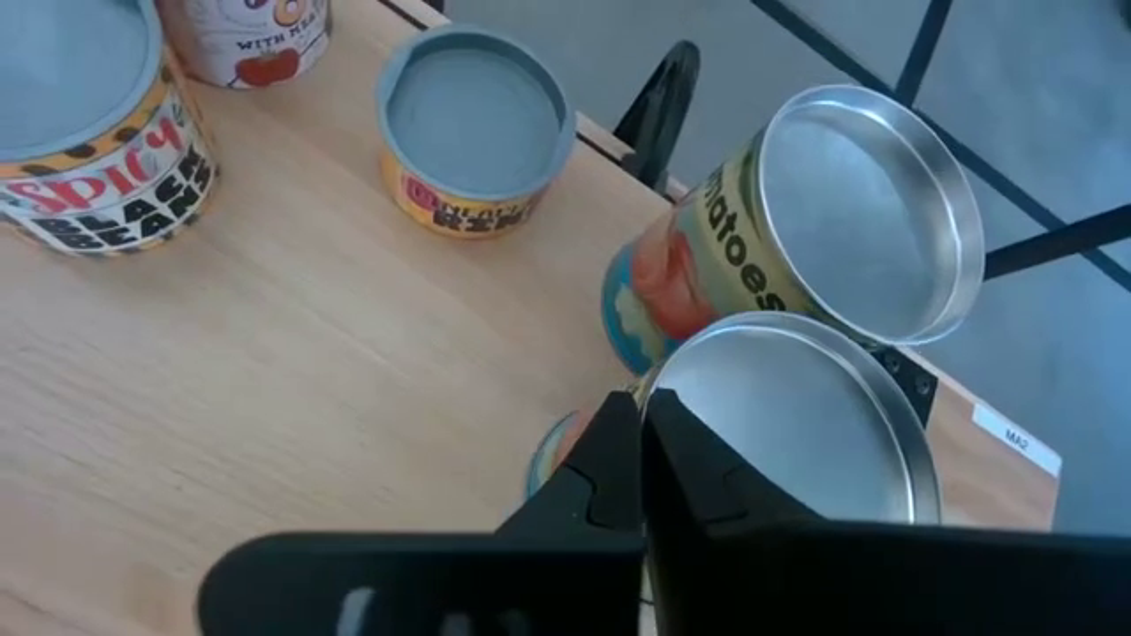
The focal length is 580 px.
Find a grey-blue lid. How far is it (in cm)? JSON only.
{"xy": [474, 131], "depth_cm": 19.1}
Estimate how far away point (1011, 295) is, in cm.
149.8
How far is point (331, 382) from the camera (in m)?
0.179
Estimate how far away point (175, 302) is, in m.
0.173
